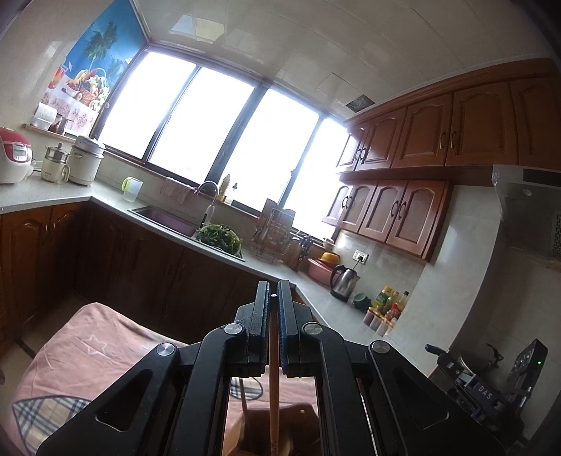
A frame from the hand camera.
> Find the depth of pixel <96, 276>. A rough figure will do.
Approx. 103 centimeters
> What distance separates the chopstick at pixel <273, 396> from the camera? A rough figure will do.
Approx. 11 centimeters
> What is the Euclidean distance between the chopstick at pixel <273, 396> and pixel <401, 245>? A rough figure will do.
Approx. 114 centimeters
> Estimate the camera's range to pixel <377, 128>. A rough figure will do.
Approx. 146 centimeters
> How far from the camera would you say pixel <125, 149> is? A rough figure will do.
Approx. 160 centimeters
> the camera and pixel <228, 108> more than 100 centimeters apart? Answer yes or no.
Yes
